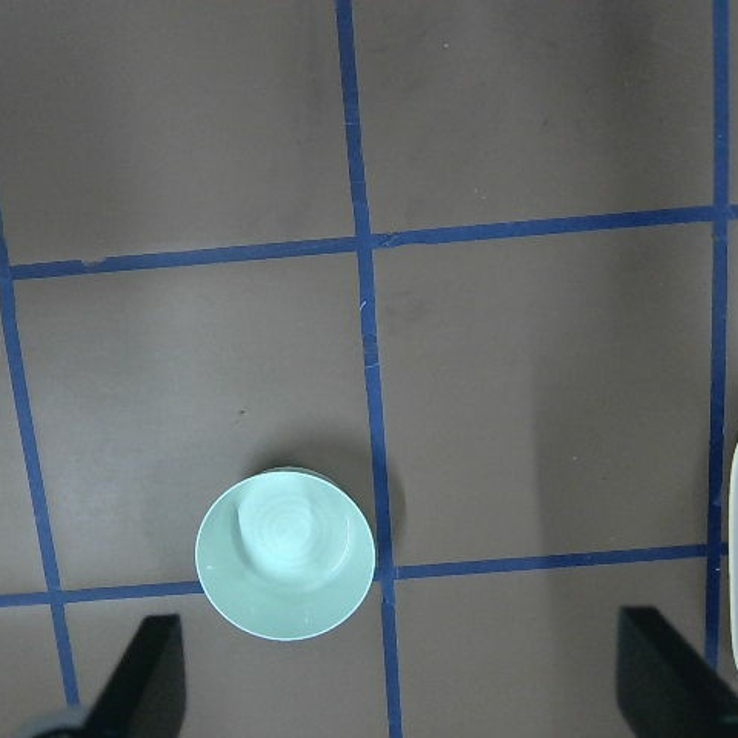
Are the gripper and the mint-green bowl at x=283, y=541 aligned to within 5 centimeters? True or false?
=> False
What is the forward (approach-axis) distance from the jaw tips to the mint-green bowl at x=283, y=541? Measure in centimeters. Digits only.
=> 34.0
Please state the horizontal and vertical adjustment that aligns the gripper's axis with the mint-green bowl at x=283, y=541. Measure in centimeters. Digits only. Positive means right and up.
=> [-5.7, -10.0]
